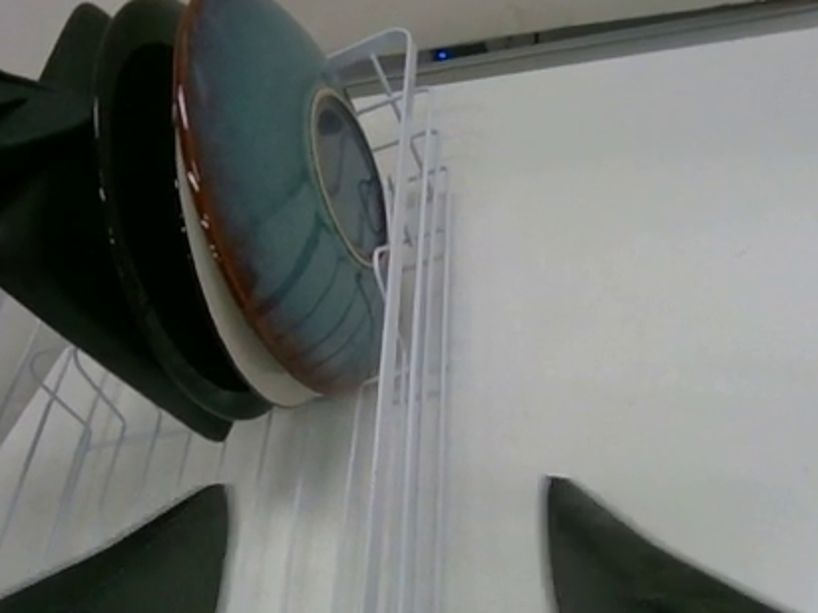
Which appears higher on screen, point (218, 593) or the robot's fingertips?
The robot's fingertips

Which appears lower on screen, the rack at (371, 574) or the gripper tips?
The rack at (371, 574)

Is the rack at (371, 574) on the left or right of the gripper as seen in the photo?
Left

